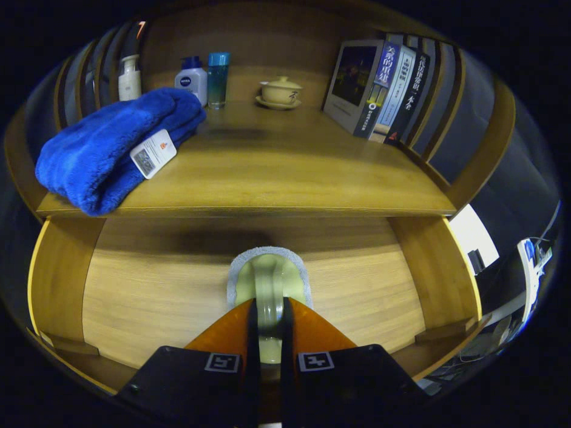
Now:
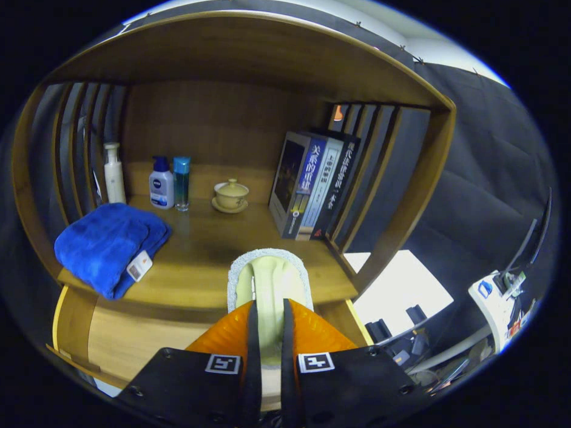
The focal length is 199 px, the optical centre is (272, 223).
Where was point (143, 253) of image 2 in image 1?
[162, 134]
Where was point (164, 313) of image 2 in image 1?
[191, 241]
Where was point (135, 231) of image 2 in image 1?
[155, 102]
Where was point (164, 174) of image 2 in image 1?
[196, 70]
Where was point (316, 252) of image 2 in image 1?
[395, 155]
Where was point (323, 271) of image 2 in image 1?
[415, 175]
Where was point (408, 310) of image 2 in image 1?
[468, 254]
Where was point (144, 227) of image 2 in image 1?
[170, 98]
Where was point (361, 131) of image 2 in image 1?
[428, 49]
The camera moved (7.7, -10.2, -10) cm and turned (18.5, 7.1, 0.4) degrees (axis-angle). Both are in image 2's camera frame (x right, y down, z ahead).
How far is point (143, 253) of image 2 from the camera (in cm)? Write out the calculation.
Same point in image 1: (162, 134)
Lens distortion: too large to triangulate
Depth ≈ 26.6 cm
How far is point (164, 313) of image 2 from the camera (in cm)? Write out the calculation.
Same point in image 1: (191, 241)
Lens distortion: too large to triangulate
Depth ≈ 31.7 cm
